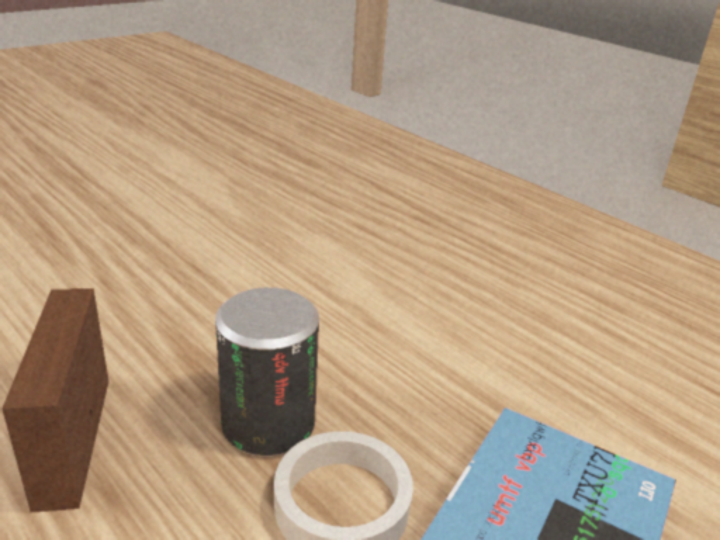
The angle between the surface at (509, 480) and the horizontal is 0°.
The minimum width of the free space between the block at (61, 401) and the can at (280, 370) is 94 millimeters.
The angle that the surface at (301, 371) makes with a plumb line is 0°.
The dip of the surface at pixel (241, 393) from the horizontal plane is 90°.
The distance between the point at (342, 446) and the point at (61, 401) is 197 millimeters.
